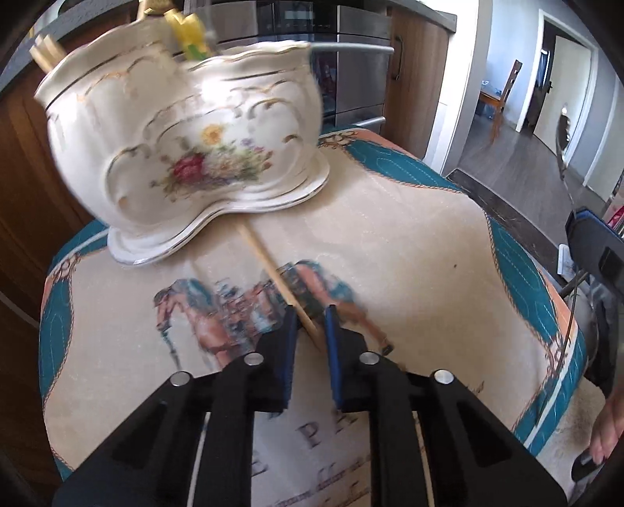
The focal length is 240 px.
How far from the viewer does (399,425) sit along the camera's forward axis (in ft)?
0.160

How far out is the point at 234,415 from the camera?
0.053 metres

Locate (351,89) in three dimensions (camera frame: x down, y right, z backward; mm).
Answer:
(-410, 104, -479)

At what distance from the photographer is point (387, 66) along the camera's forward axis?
0.481m

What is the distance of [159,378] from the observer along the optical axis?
4.09 inches

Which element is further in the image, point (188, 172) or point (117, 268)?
point (117, 268)

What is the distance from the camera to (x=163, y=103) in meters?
0.082

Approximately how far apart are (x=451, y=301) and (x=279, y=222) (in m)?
0.128

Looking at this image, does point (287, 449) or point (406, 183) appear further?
point (406, 183)

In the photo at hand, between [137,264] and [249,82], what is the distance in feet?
0.421

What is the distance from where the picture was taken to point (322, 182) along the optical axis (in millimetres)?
164

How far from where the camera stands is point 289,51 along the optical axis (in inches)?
3.38

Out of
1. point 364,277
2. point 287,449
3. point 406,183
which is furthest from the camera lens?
point 406,183

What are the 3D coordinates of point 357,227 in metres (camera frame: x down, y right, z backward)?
(-0.020, 0.034, -0.165)

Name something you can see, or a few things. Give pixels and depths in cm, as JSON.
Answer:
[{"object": "cloth-covered stool", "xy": [410, 242], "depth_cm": 15.6}, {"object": "single wooden chopstick", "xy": [272, 273], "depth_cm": 14.6}, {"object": "white floral ceramic utensil holder", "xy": [187, 144], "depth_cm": 10.1}]

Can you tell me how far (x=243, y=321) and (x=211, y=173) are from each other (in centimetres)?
8.6

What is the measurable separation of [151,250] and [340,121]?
55.9 centimetres

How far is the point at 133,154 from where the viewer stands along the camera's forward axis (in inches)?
3.24
